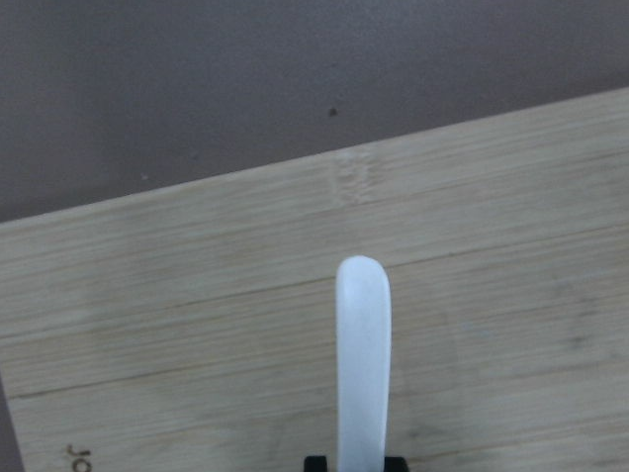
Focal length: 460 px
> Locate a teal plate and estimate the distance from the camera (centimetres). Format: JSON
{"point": null, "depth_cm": null}
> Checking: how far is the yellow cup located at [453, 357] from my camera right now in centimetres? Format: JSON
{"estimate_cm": null}
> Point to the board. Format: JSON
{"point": [197, 296]}
